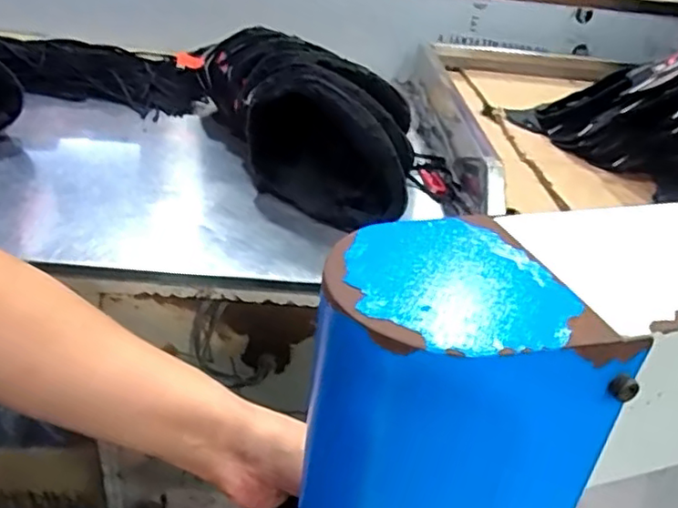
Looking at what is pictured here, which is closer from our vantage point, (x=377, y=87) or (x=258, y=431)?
(x=258, y=431)

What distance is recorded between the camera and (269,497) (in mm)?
373

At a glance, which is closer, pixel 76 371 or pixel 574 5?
pixel 76 371

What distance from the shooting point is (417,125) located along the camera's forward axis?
0.884 meters

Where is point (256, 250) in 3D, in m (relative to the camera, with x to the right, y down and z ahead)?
(-0.079, -0.003, 0.586)

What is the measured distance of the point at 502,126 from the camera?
2.791 feet

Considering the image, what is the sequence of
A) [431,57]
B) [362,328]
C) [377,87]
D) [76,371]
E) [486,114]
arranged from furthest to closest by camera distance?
[431,57] → [486,114] → [377,87] → [76,371] → [362,328]

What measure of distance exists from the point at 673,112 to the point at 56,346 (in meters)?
0.643

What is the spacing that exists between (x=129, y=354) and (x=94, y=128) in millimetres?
555

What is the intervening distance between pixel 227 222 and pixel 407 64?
54.2 centimetres

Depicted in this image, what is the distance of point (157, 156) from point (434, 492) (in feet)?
2.015

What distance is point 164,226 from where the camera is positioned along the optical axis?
625 millimetres

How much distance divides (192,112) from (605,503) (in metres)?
0.689

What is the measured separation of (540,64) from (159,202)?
0.709m

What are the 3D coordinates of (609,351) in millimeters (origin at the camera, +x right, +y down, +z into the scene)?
(91, 33, 207)

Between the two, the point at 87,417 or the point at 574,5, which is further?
the point at 574,5

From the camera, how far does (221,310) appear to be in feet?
1.915

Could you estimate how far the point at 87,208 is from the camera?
25.34 inches

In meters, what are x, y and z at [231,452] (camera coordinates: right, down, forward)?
(-0.063, 0.115, 0.358)

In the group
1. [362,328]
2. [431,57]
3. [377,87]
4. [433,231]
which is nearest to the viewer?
[362,328]

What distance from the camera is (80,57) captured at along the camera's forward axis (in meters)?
0.918

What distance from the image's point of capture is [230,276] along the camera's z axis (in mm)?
560

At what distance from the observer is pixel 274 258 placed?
0.578 metres
